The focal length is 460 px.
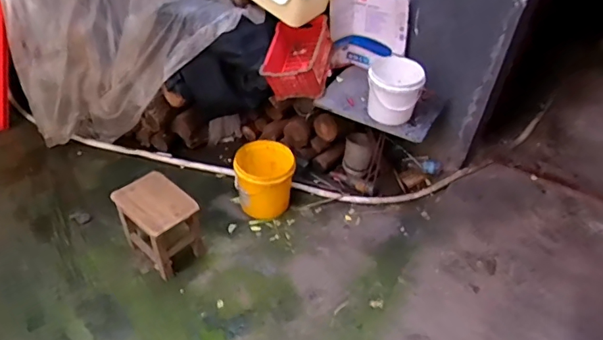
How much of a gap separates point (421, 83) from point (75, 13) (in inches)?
57.57

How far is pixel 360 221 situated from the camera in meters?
2.008

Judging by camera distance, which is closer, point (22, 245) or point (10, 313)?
point (10, 313)

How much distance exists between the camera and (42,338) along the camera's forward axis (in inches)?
61.29

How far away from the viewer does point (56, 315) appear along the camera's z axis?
1630 millimetres

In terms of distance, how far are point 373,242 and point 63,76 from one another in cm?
152.8

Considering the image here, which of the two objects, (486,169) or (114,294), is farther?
(486,169)

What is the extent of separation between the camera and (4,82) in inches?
86.00

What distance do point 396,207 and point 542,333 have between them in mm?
722

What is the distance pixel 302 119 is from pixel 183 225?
27.23 inches

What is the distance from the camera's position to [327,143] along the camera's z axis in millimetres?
2078

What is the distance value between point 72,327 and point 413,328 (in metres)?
1.182

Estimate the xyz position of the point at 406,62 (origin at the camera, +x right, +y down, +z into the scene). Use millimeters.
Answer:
(399, -408, 1750)

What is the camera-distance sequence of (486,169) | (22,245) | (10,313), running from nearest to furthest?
(10,313) → (22,245) → (486,169)

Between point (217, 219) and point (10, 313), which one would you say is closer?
point (10, 313)

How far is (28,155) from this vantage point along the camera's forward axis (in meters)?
2.080

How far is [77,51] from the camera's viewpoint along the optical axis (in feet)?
6.616

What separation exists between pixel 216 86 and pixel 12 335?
1159mm

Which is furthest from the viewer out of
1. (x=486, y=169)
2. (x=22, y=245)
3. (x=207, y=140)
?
(x=207, y=140)

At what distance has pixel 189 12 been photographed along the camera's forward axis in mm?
1803

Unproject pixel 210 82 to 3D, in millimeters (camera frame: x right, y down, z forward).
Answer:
(-384, -367, 1936)

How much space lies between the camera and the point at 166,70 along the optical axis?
1901mm

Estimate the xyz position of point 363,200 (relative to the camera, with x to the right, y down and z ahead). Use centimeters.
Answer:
(27.9, 13.6, 206.7)
